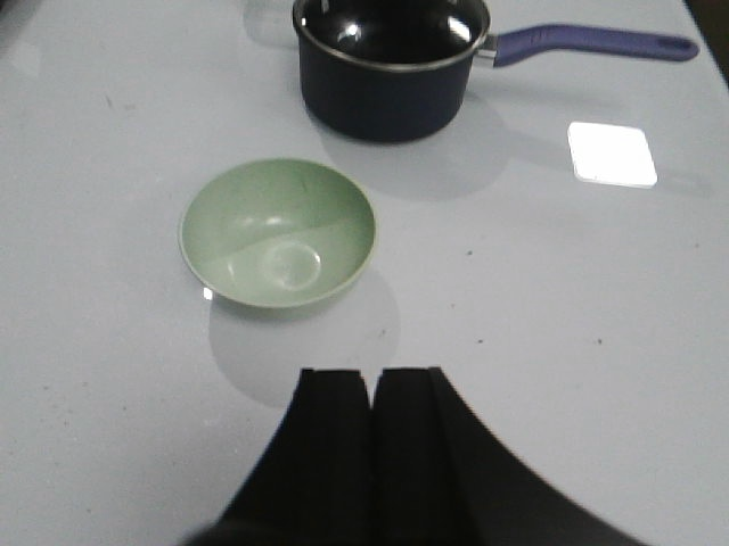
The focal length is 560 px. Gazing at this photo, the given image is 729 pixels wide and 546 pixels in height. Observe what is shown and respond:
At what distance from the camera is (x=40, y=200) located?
458 mm

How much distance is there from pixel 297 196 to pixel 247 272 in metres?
0.075

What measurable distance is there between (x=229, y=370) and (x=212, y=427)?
1.57 inches

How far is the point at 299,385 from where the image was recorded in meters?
0.110

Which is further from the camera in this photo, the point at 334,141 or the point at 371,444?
the point at 334,141

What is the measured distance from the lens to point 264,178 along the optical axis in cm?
44.7

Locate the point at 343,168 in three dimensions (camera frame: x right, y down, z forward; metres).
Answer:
(-0.016, -0.082, 0.507)

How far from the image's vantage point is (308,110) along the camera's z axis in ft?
1.796

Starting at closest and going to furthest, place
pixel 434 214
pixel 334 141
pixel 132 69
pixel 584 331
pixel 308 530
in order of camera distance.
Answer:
pixel 308 530 → pixel 584 331 → pixel 434 214 → pixel 334 141 → pixel 132 69

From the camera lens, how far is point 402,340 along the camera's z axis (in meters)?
0.406

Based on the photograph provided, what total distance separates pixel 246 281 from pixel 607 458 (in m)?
0.278

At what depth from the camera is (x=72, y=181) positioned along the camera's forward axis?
1.547 feet

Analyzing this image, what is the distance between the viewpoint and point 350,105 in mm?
496

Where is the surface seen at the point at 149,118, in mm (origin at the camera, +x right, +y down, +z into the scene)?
(-195, -131, 522)

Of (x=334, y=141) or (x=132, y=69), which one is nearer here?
(x=334, y=141)

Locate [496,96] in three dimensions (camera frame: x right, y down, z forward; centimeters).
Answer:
(14.0, -16.9, 58.1)

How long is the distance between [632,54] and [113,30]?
51.0 cm

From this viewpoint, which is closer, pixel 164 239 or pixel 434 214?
pixel 164 239

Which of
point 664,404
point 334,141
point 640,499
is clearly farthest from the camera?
point 334,141

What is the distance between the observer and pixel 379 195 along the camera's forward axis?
49.0 centimetres

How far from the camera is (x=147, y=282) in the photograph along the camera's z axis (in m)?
0.420

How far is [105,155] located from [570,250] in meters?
0.405

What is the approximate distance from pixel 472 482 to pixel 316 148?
1.517ft
